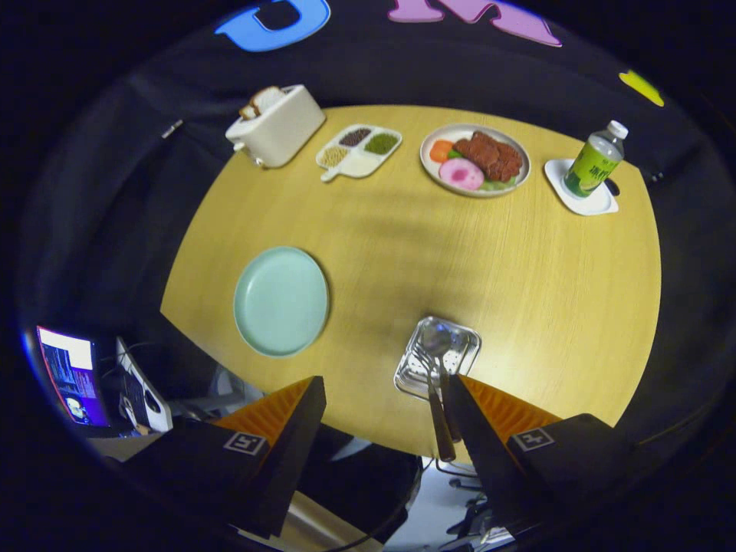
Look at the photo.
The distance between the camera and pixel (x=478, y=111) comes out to 44.1 centimeters.
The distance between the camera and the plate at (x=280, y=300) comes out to 41.8 centimeters.
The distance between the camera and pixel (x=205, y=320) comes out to 47.4 centimeters.
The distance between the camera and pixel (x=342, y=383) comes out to 35.8 centimeters.
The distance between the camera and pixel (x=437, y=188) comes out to 39.9 centimeters.
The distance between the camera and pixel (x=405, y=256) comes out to 38.1 centimeters.
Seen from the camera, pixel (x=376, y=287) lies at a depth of 38.1 centimeters.
